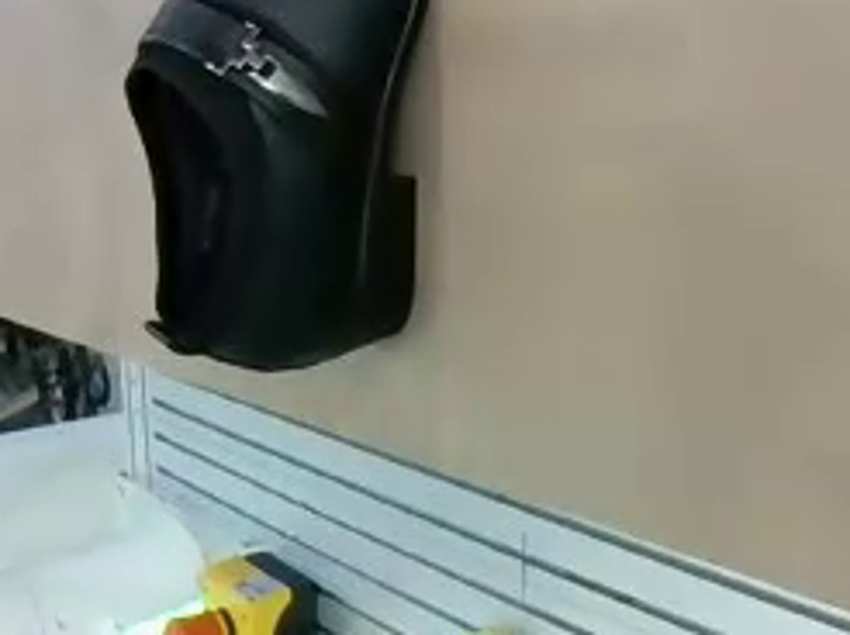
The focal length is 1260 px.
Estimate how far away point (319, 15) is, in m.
0.449
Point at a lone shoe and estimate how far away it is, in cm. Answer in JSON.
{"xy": [295, 46], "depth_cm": 44.8}
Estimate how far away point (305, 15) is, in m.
0.449
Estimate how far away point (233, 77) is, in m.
0.446
